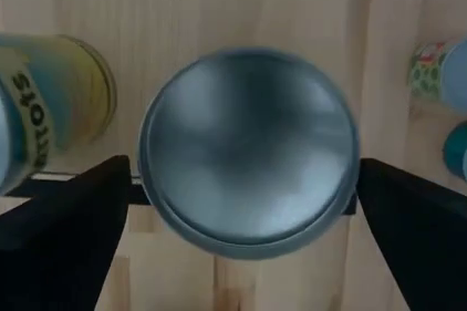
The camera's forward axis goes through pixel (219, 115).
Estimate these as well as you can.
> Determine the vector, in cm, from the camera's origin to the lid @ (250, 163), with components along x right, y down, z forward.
(1.0, 1.5, 11.3)
